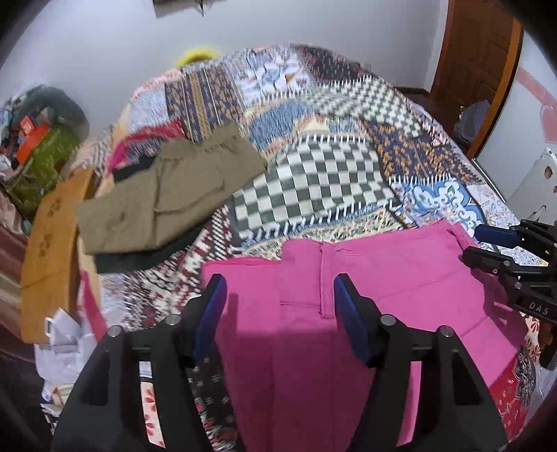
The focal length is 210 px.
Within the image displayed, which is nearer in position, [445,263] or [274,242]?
[445,263]

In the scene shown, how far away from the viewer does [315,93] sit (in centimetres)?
36.7

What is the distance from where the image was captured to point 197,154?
33.1 cm

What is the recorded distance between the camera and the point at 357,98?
41.1cm

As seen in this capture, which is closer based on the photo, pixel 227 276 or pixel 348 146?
pixel 227 276

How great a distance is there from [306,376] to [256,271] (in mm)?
78

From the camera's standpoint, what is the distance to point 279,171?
0.772 ft

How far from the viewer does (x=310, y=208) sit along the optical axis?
0.776ft

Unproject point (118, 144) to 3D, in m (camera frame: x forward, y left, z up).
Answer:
(0.398, 0.403, 0.202)

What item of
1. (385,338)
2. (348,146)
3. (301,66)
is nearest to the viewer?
(385,338)

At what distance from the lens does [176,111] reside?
1.441 ft

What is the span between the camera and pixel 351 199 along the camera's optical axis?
0.816ft

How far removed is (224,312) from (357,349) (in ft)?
0.284

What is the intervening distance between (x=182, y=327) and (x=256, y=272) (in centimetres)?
7.7

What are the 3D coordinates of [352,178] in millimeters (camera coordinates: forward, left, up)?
(254, -91, 57)

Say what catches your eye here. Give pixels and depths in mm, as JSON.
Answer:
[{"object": "pink pants", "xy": [383, 278], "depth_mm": 133}]

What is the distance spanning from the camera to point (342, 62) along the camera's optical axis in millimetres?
441

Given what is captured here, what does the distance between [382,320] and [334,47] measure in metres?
1.705
